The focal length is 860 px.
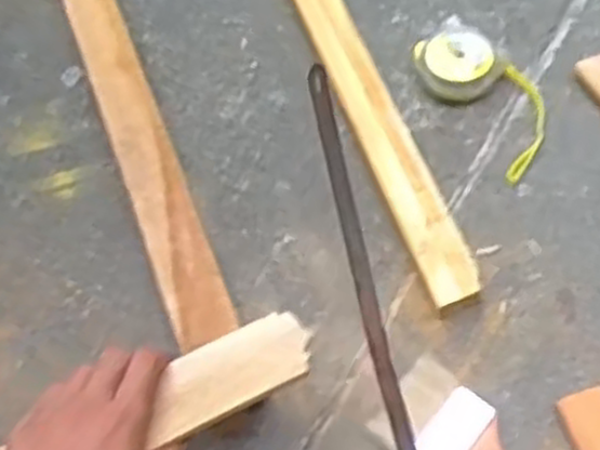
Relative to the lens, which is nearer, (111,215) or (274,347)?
(274,347)

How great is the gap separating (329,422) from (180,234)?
0.186 metres

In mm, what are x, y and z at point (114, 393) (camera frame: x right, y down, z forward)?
(-110, 99, 519)

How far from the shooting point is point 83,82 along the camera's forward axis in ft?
2.672

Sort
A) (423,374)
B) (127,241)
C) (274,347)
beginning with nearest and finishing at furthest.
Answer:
(274,347) < (423,374) < (127,241)

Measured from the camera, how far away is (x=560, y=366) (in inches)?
24.23

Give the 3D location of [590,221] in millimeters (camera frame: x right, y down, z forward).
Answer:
(232, -3, 677)

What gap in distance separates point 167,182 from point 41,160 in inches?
5.65

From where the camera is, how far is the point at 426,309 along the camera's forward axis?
65.2 centimetres

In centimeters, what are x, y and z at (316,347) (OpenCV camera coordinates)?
(1.2, 9.1, 64.4)

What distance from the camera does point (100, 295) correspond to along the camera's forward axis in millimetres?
700

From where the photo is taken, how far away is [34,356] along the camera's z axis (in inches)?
26.71

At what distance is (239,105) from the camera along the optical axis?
78.2cm

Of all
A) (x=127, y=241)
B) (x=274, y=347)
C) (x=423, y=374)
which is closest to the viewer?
(x=274, y=347)

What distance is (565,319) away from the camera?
635 mm

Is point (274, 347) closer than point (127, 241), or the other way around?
point (274, 347)

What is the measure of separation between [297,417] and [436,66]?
1.059 ft

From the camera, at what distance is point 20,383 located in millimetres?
669

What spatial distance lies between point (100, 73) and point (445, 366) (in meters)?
0.388

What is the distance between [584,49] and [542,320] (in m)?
0.268

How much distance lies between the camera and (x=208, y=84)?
798mm

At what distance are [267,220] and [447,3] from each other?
0.955ft
